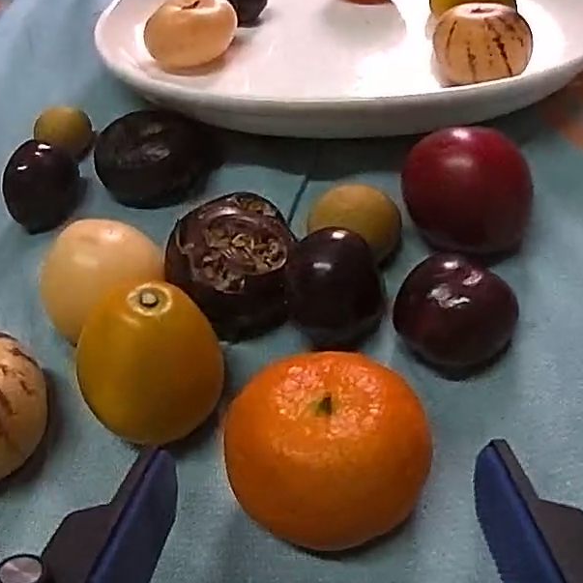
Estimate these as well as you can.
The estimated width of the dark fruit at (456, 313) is 0.032 m.
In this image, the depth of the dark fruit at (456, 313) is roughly 0.148 m.
